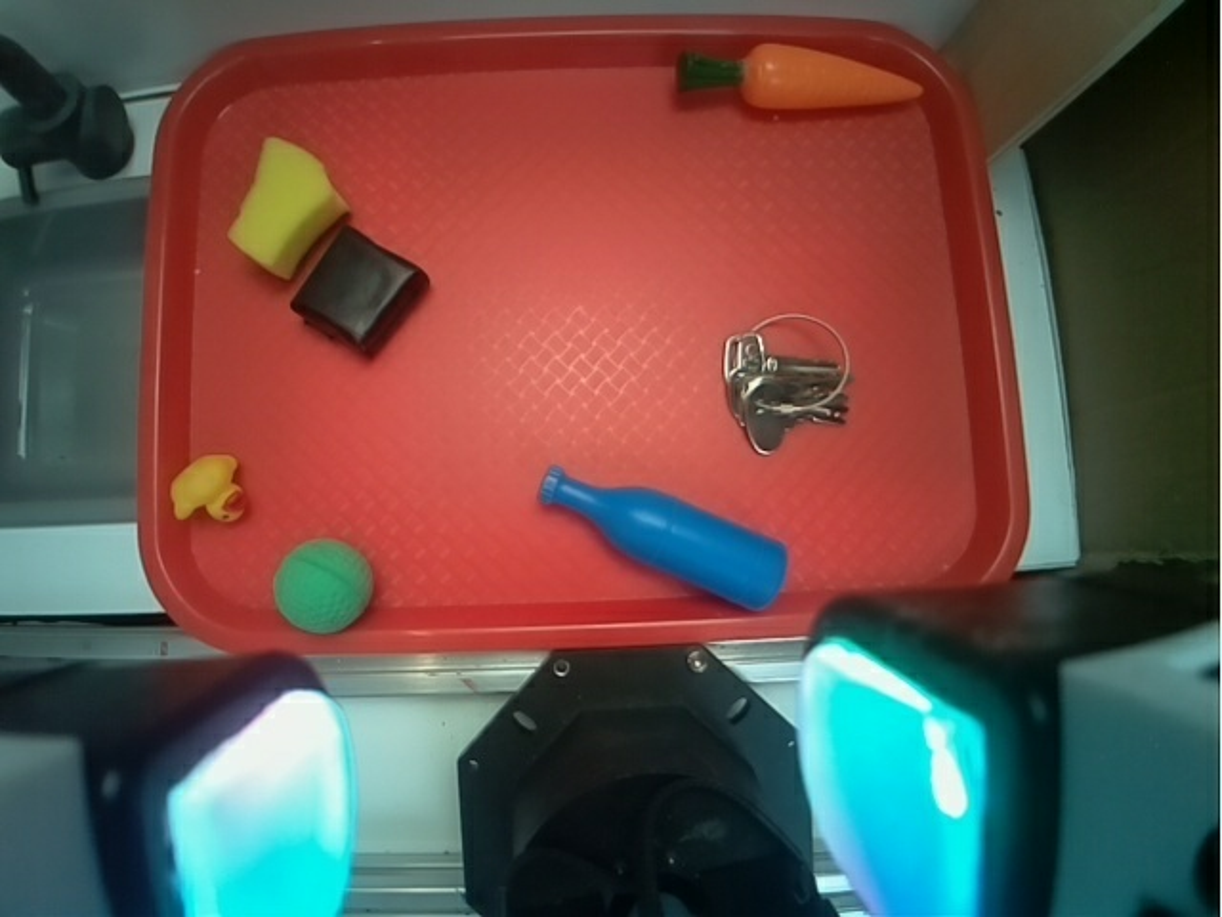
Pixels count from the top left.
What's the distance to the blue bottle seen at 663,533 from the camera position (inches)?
approximately 10.7 in

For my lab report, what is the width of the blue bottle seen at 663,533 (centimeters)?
approximately 3.1 cm

